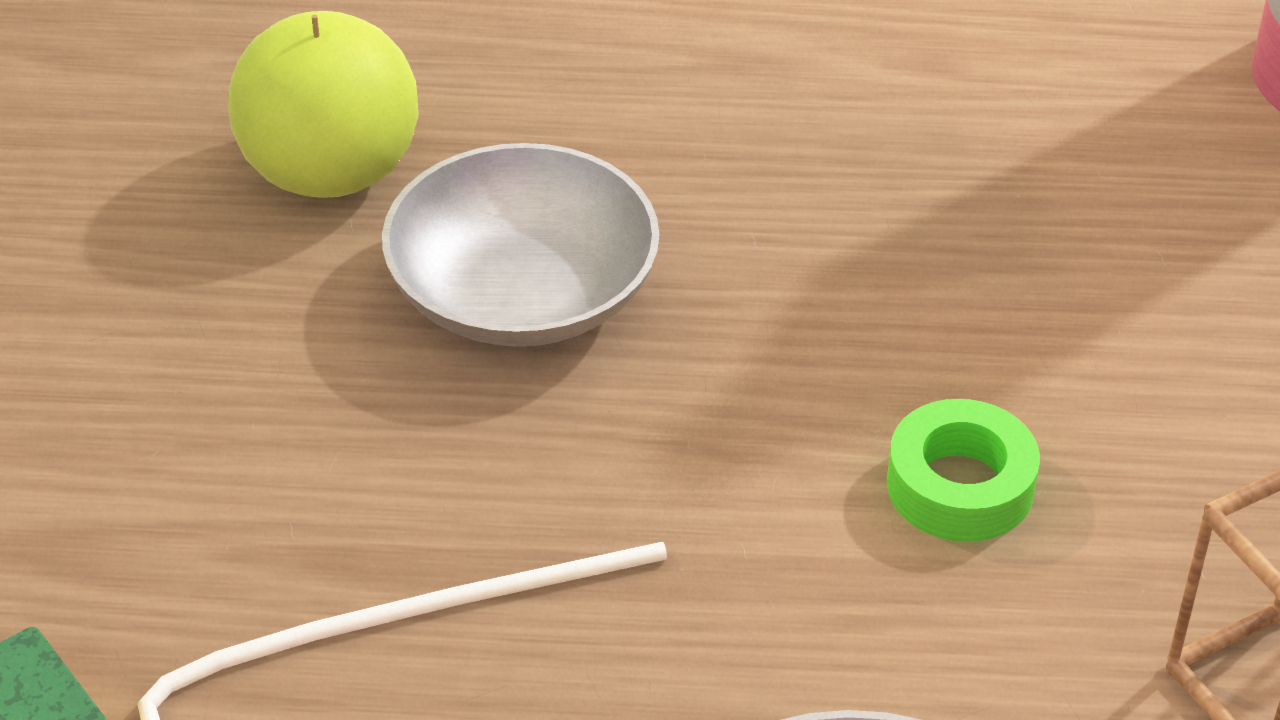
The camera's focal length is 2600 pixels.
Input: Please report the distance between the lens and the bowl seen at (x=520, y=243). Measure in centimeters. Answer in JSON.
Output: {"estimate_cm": 108.4}
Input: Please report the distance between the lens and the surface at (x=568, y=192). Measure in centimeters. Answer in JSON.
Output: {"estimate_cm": 109.0}
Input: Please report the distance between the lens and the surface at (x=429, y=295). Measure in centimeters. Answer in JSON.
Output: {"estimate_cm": 105.4}
